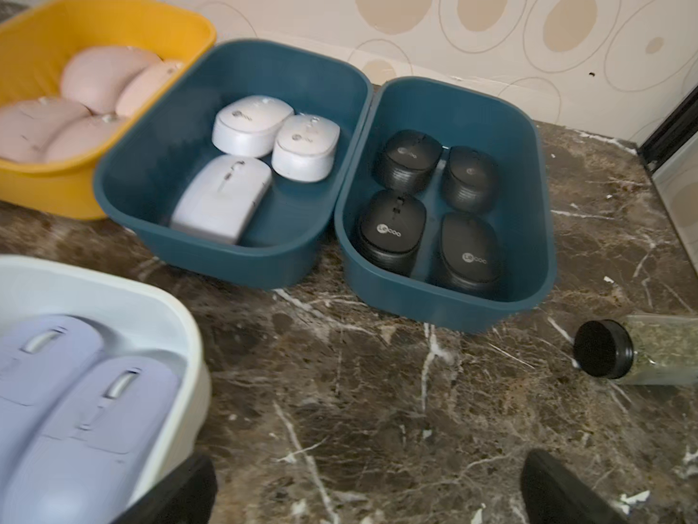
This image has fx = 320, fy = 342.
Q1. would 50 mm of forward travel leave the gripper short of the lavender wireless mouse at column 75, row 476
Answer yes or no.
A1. no

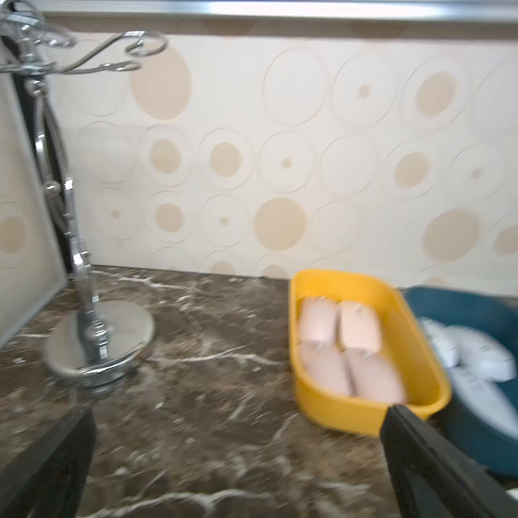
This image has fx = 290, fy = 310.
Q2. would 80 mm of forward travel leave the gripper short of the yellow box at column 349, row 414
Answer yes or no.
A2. yes

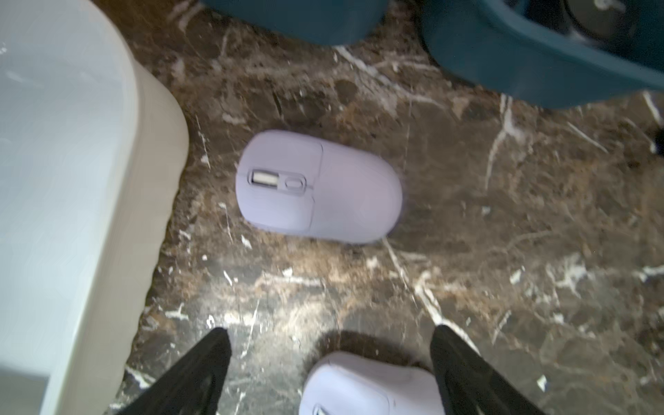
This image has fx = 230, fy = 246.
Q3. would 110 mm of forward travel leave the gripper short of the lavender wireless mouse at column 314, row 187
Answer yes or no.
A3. no

